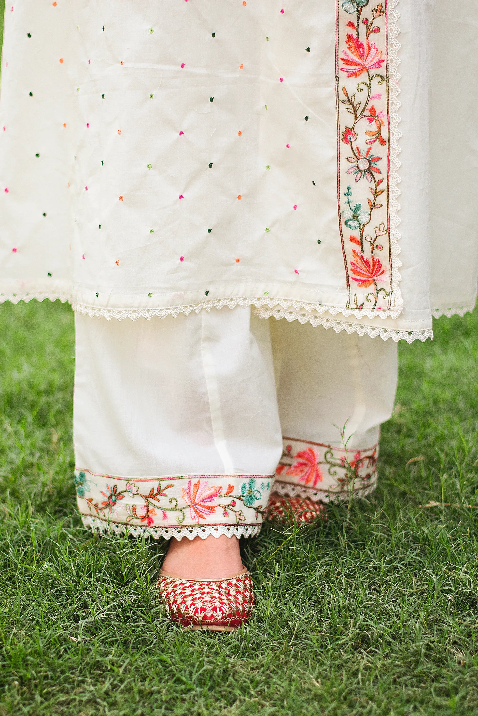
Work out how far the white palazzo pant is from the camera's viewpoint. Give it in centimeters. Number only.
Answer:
92.5
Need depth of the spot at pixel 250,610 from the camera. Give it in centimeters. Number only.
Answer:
89.8
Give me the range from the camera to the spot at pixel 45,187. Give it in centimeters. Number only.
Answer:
93.4
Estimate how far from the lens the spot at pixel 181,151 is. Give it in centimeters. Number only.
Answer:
85.4
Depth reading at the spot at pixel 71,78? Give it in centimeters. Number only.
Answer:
90.3
